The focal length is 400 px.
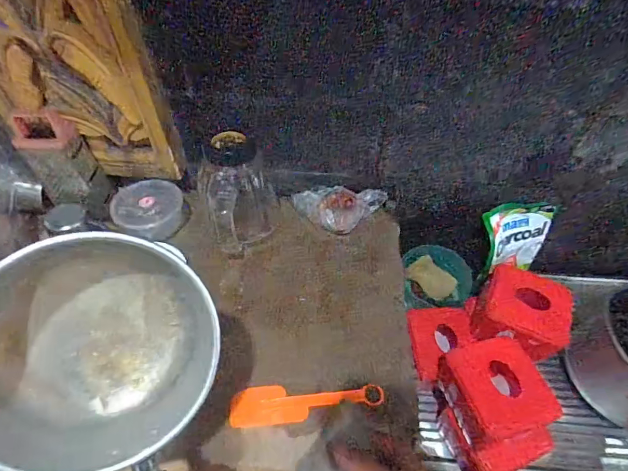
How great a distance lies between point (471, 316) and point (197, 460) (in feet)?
1.90

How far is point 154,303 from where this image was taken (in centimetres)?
40.0

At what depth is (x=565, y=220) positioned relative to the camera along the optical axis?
2.363 feet

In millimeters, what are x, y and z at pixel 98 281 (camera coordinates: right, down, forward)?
(-206, 44, 381)

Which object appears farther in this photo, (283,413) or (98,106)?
(98,106)

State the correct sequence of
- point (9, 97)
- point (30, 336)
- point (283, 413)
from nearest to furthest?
1. point (30, 336)
2. point (283, 413)
3. point (9, 97)

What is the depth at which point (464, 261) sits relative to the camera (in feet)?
2.68

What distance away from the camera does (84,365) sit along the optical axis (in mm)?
379

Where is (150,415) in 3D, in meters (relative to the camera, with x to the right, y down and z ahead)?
(-0.162, 0.179, 0.396)

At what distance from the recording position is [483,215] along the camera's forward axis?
74.7 cm

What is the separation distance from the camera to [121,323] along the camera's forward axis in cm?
39.2

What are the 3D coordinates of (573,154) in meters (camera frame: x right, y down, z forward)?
(0.439, -0.137, 0.676)

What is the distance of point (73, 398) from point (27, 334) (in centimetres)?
7.3

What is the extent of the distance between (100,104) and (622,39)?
0.74 m

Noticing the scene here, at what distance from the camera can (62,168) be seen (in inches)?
25.48

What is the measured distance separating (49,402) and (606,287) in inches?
32.27

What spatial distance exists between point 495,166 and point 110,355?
68.5 cm

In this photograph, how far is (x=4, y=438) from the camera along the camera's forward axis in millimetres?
341

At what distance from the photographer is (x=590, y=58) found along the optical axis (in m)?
0.58

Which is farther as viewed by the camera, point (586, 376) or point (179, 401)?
point (586, 376)

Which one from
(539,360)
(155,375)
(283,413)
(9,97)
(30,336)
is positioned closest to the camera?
(30,336)

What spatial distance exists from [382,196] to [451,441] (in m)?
0.43
